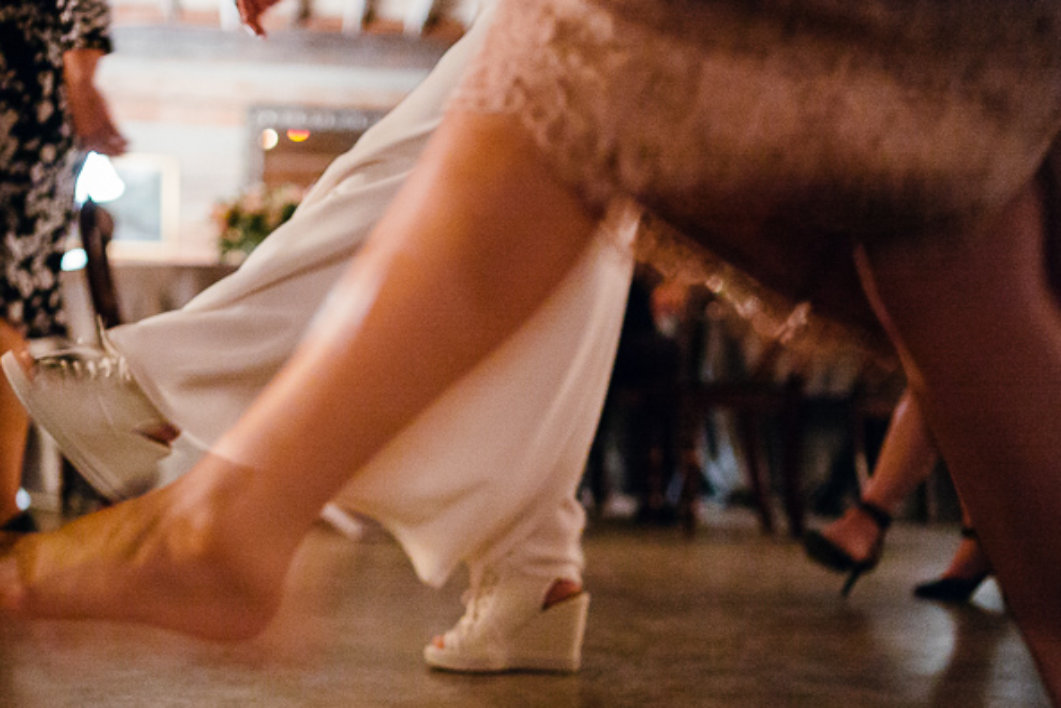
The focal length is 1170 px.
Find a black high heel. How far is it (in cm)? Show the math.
Position in the image: (841, 556)
Opposite edges: (819, 563), (891, 520)
Size in pixels = √((891 − 819)² + (563 − 520)²) = 84 px
Real size ≈ 17.0 cm
Depth = focal length × real size / size in pixels = 1170 × 17.0 / 84 = 236.8 cm
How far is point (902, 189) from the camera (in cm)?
98.3
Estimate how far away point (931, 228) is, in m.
1.00
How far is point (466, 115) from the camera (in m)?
1.00
